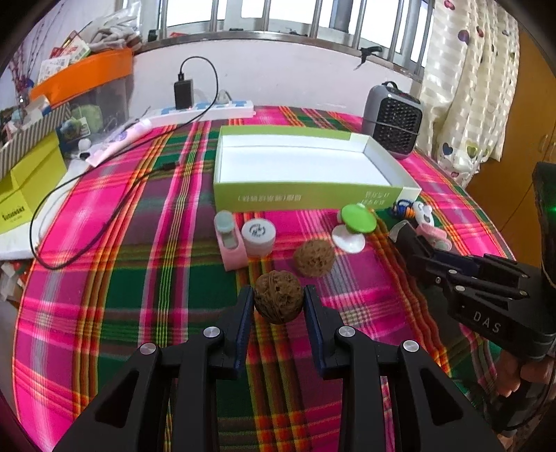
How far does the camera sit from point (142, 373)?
4.9 centimetres

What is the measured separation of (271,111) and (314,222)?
1.256 feet

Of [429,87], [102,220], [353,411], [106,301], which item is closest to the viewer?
[353,411]

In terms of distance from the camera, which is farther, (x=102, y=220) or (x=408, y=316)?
(x=102, y=220)

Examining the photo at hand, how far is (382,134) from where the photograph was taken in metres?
0.309

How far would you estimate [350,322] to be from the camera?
14.0cm

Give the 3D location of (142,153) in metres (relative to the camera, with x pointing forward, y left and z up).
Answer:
(0.275, 0.217, 0.133)

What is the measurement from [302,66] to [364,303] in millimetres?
614

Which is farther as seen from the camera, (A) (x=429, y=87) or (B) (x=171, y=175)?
(A) (x=429, y=87)

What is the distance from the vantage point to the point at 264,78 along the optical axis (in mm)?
475

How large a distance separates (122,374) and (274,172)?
247 millimetres

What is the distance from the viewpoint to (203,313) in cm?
13.5

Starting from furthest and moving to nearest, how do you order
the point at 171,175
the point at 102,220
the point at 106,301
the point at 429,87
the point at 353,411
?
the point at 429,87, the point at 171,175, the point at 102,220, the point at 106,301, the point at 353,411

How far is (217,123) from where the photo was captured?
369 millimetres

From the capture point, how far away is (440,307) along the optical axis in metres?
0.150

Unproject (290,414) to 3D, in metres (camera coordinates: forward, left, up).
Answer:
(0.095, -0.007, -0.107)

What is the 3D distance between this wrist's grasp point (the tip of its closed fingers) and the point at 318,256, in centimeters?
4.0

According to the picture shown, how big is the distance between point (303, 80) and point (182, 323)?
0.642 meters

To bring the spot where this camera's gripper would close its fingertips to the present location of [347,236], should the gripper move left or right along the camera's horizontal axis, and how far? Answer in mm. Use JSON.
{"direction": "right", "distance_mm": 63}

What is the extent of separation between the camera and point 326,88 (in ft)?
1.698

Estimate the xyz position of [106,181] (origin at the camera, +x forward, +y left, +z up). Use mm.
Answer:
(222, 241, 77)

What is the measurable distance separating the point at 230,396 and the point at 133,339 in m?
0.077

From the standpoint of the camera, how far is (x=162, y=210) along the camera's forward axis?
0.195 metres

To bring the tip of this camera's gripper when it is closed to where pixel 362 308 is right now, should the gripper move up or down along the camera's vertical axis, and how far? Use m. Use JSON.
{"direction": "down", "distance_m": 0.021}

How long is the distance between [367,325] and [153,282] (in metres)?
0.166

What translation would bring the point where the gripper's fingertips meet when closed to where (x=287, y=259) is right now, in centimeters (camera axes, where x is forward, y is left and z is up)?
(4.2, -0.8, 1.6)

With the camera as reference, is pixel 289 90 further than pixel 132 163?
Yes
